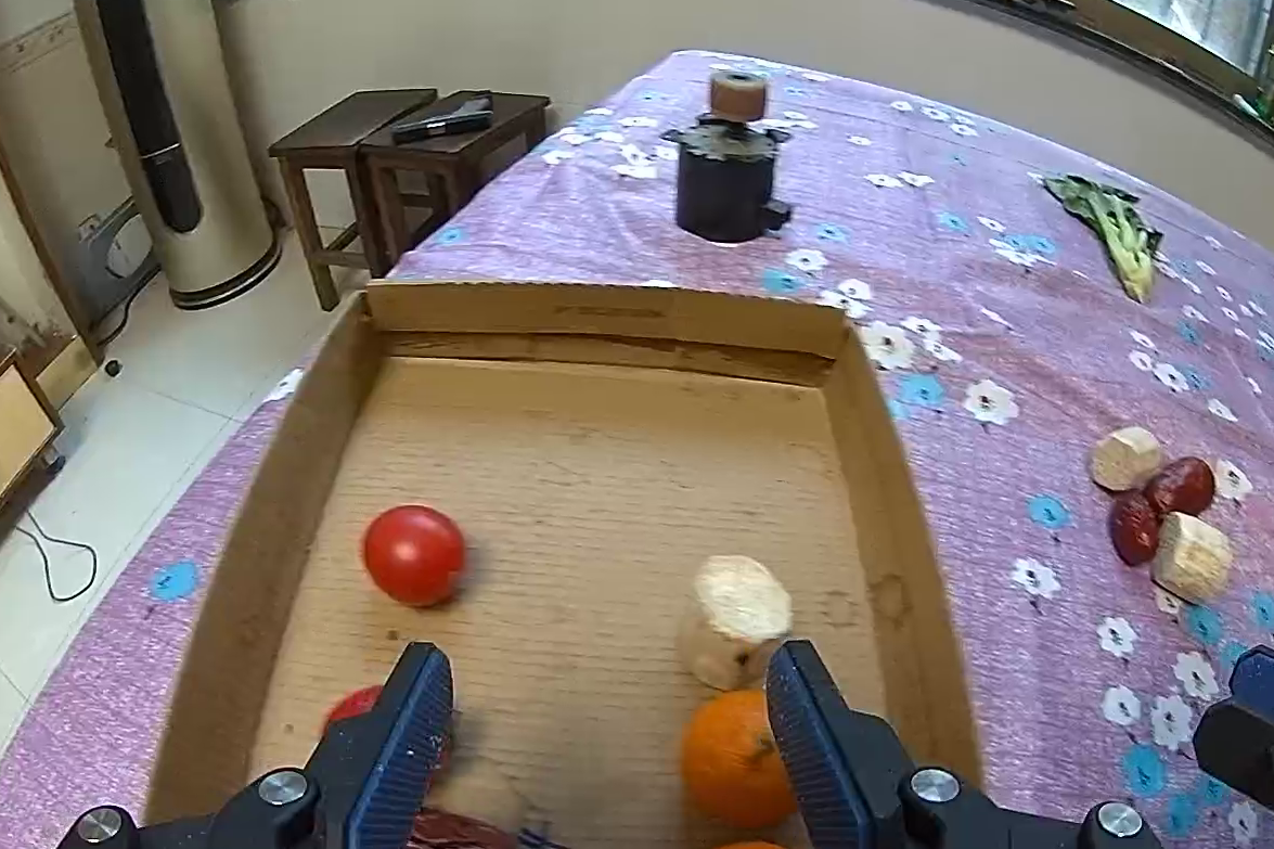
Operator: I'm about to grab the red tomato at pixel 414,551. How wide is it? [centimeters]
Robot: Approximately 3 cm
